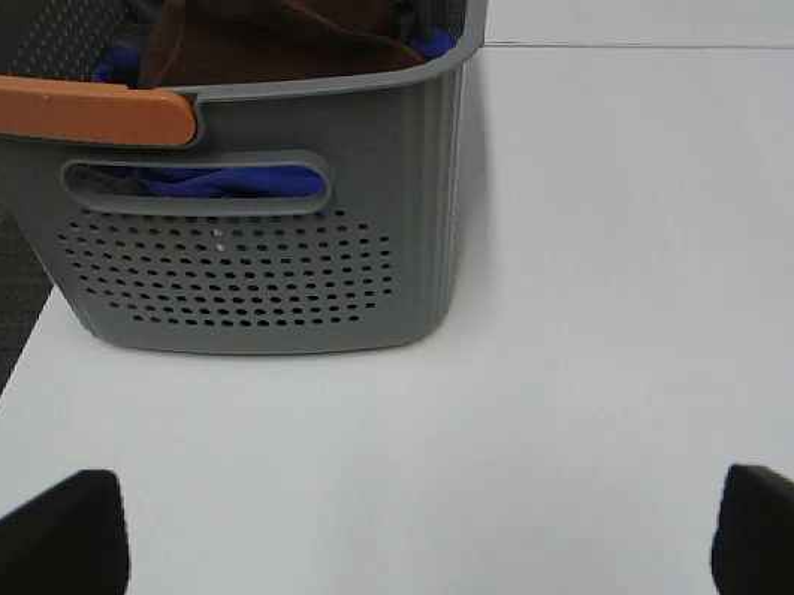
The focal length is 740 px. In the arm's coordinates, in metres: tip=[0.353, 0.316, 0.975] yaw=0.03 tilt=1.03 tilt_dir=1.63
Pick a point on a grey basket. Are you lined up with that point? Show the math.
Grey basket: pixel (277, 283)
Going straight down, the gripper lands: below the picture
Gap right in the picture ≈ -0.080 m
Gap up in the picture ≈ 0.211 m
Picture right, in the arm's axes = (cos(yaw), sin(yaw)) = (cos(0.03), sin(0.03)) = (1.000, 0.030)
Picture up, in the arm's axes = (-sin(yaw), cos(yaw)) = (-0.030, 1.000)
Move = gap right × picture right + gap up × picture up = -0.080 × (1.000, 0.030) + 0.211 × (-0.030, 1.000) = (-0.086, 0.209) m
New position = tip + move = (0.353, 0.316) + (-0.086, 0.209) = (0.267, 0.525) m
Distance to move = √((-0.086)² + 0.209²) = 0.226 m
Lined up (within 0.02 m)? 0.226 ≥ 0.02, so no
